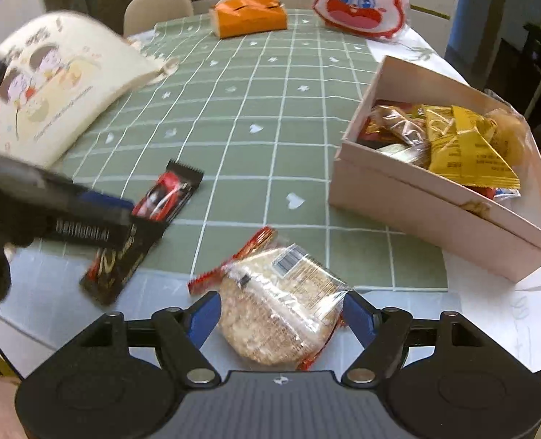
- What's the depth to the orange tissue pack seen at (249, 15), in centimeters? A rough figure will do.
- Roughly 45 cm.
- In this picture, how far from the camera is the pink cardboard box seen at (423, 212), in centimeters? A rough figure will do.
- Roughly 17 cm.
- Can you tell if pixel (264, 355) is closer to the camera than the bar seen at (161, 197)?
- yes
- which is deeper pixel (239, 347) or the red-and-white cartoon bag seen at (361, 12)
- The red-and-white cartoon bag seen at (361, 12) is farther.
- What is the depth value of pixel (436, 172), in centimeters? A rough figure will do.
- 18 cm, roughly.
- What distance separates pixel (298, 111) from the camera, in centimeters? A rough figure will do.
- Maybe 30 cm.
